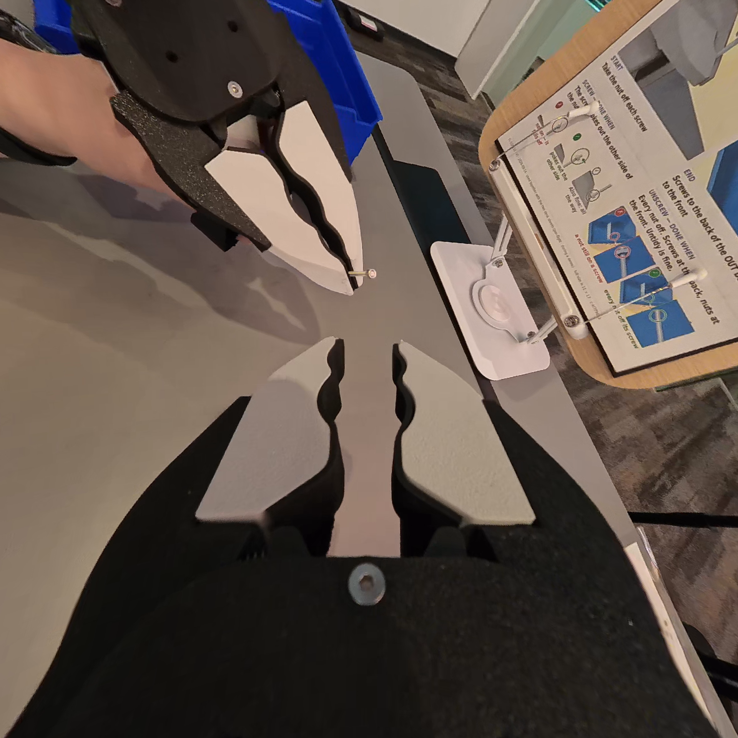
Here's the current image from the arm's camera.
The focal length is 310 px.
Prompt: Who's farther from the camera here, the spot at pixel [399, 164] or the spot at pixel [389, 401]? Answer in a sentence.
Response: Of the pair the spot at pixel [399, 164] and the spot at pixel [389, 401], the one farther out is the spot at pixel [399, 164].

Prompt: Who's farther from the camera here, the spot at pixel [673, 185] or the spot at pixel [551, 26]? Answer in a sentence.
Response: Of the pair the spot at pixel [673, 185] and the spot at pixel [551, 26], the one farther out is the spot at pixel [551, 26].

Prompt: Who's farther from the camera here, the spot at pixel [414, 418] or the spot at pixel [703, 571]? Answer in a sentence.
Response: Of the pair the spot at pixel [414, 418] and the spot at pixel [703, 571], the one farther out is the spot at pixel [703, 571].

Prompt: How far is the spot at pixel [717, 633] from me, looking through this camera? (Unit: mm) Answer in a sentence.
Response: Seen from the camera, the spot at pixel [717, 633] lies at a depth of 1526mm.

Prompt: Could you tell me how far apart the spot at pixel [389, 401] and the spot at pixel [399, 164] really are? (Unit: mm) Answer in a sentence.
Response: The actual distance between the spot at pixel [389, 401] and the spot at pixel [399, 164] is close to 411mm.

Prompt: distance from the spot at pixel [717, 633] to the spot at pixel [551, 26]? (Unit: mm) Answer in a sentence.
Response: The distance separating the spot at pixel [717, 633] and the spot at pixel [551, 26] is roughly 4090mm.

